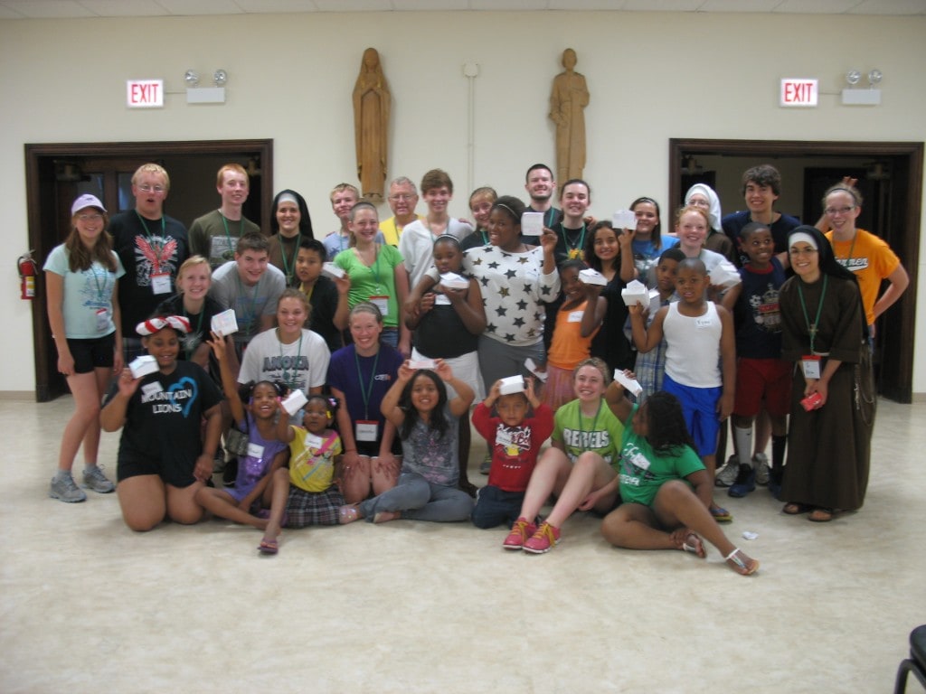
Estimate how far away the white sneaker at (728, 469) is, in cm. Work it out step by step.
Edge pixels: (732, 454), (724, 487)
Actual size parallel to the image plane ≈ 19.8 cm
Size in the image = √((732 − 724)² + (487 − 454)²) = 34 px
Focal length ≈ 810 px
Distance from the camera = focal length × actual size / size in the image = 810 × 19.8 / 34 = 471.7 cm
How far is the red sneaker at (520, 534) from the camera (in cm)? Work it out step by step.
Edge pixels: (525, 518), (507, 550)
Actual size parallel to the image plane ≈ 16.2 cm
Size in the image = √((525 − 507)² + (550 − 518)²) = 37 px
Distance from the camera = focal length × actual size / size in the image = 810 × 16.2 / 37 = 354.6 cm
